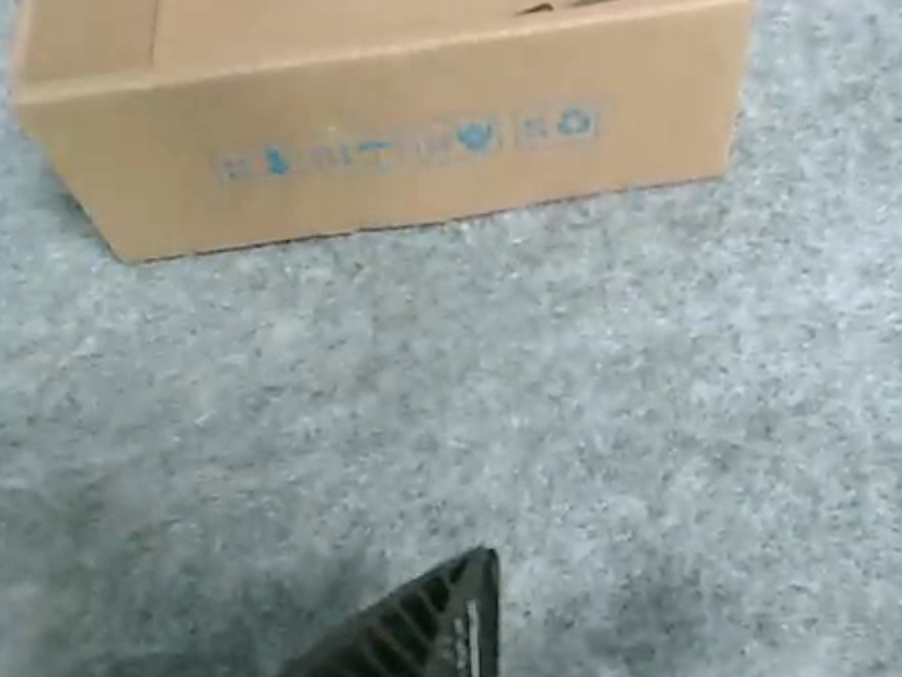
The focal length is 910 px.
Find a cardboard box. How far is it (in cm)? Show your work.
Location: (376, 108)
Edge pixels: (11, 87), (740, 87)
Apparent size = 740 − 11 = 729 px
True size ≈ 15.3 cm
Distance from the camera = focal length × true size ÷ apparent size = 910 × 15.3 ÷ 729 = 19.1 cm
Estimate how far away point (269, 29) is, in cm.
27.0
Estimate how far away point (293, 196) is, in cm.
21.4
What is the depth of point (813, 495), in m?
0.186
